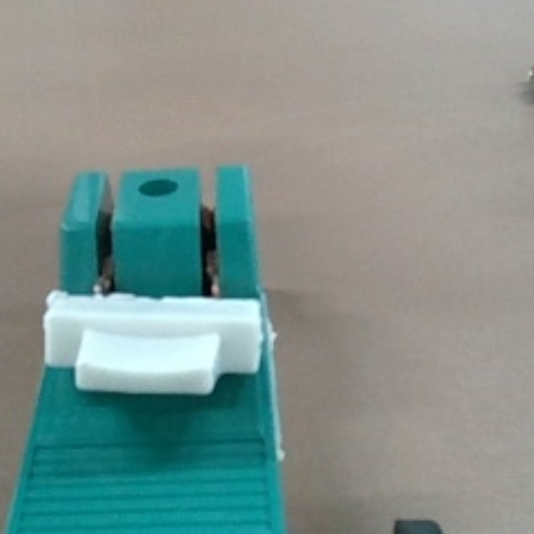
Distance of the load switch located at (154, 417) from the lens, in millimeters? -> I'd say 152 mm.
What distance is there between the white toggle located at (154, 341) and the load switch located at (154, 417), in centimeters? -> I'd say 1.5 cm.
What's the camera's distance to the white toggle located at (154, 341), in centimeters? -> 16.1 cm, roughly.
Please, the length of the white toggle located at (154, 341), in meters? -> Estimated 0.041 m.
